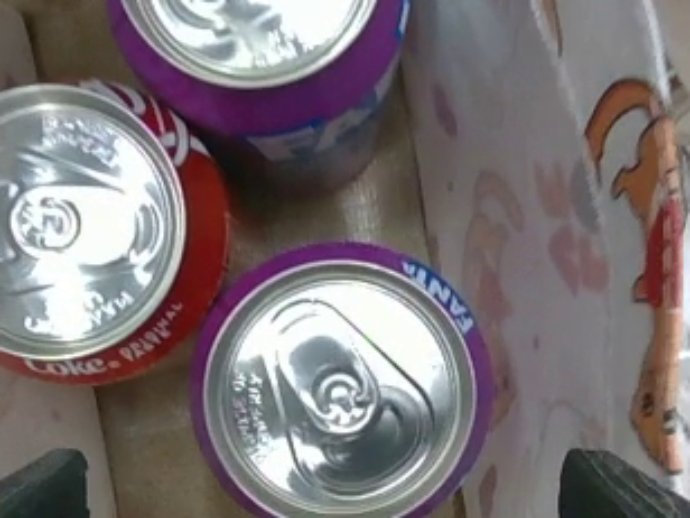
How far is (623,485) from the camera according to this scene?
11.8cm

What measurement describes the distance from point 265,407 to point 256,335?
0.014m

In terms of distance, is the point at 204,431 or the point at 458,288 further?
the point at 458,288

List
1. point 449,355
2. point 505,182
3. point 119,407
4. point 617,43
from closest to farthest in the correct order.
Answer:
point 617,43 < point 449,355 < point 505,182 < point 119,407

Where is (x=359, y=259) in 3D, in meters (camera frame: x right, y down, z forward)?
(0.003, 0.000, 0.175)

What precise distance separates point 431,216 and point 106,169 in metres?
0.130

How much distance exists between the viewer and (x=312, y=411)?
17.3 centimetres

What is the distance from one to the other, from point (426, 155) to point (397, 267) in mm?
112

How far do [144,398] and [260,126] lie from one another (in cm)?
12.5

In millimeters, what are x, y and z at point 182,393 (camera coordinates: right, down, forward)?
(-52, 44, 283)

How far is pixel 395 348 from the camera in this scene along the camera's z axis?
0.571 ft

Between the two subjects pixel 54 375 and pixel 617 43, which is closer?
pixel 617 43

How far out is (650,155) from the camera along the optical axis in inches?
5.75

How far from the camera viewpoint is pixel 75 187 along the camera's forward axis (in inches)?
6.94

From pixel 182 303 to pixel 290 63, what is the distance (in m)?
0.053

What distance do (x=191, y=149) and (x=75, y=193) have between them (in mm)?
26

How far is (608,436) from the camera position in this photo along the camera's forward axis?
167mm

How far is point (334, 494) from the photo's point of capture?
0.566 ft

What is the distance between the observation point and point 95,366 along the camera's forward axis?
0.182 m

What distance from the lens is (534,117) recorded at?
0.632 feet

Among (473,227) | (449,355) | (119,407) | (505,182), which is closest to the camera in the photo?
(449,355)

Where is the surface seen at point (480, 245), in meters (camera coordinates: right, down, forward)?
(0.037, -0.003, 0.244)

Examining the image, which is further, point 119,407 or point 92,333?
point 119,407
